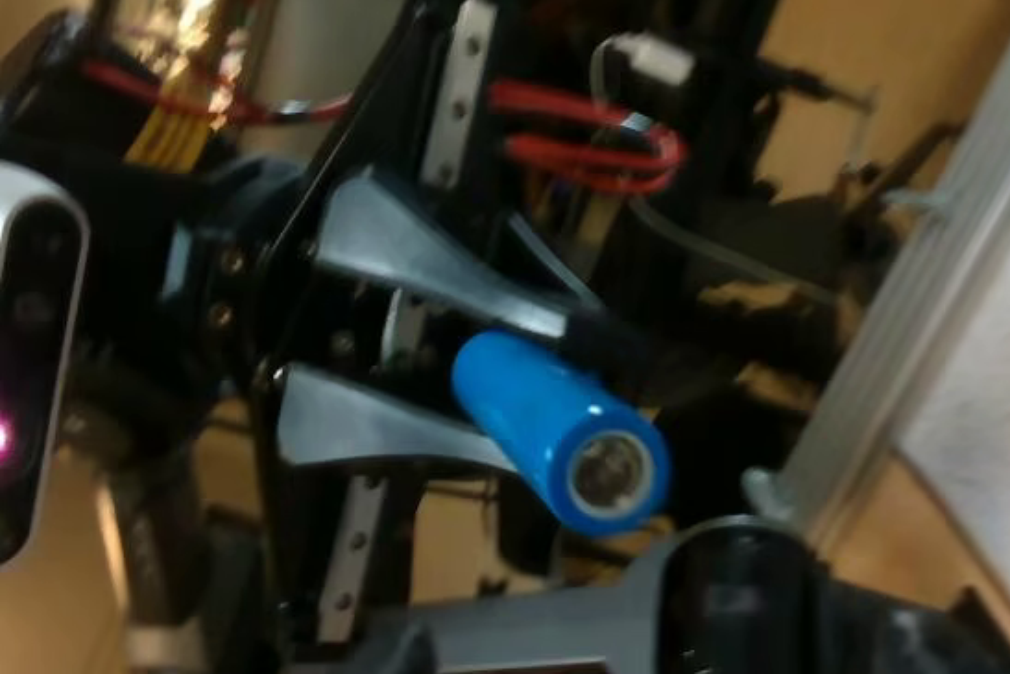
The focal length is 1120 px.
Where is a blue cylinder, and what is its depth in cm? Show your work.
Pixel: (553, 423)
Opposite edges: (514, 467), (606, 389)
Span in pixels = √((606 - 514)² + (467 - 389)²) = 121 px
Actual span ≈ 2.0 cm
Distance from the camera = focal length × actual span / span in pixels = 1120 × 2.0 / 121 = 18.5 cm
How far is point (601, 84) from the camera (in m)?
1.228
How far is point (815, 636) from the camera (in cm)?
49.8
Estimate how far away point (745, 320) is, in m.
1.927
